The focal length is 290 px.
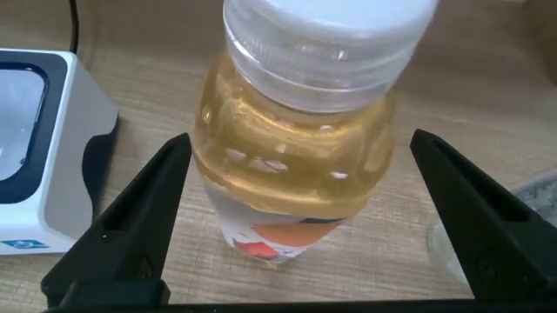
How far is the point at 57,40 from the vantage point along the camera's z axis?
0.855 ft

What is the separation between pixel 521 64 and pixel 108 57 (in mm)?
450

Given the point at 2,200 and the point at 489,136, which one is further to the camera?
the point at 489,136

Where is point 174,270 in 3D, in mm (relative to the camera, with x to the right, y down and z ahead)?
(-68, 76, 186)

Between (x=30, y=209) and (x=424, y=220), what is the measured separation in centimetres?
26.4

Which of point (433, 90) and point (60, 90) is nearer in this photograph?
point (60, 90)

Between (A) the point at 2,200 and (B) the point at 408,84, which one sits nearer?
(A) the point at 2,200

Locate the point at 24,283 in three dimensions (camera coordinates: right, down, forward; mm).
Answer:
(-158, 80, 176)

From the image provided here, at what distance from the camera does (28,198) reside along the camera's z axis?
0.480 ft

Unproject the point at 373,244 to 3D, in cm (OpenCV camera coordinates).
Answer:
(7.4, 6.9, 21.6)

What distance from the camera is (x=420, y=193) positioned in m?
0.241

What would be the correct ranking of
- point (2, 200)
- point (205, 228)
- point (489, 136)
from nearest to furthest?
point (2, 200)
point (205, 228)
point (489, 136)

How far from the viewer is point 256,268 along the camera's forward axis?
196 millimetres

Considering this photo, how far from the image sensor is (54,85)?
170 mm

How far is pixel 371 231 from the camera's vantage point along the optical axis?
0.722 ft

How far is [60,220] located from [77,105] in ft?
0.234

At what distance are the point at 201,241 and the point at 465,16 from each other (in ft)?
1.318

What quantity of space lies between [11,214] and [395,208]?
0.249 meters

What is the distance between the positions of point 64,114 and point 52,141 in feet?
0.061

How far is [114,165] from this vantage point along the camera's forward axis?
0.220 m

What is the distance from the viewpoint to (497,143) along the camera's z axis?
279mm

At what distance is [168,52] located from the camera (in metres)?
0.271

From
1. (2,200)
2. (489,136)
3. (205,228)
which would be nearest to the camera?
(2,200)
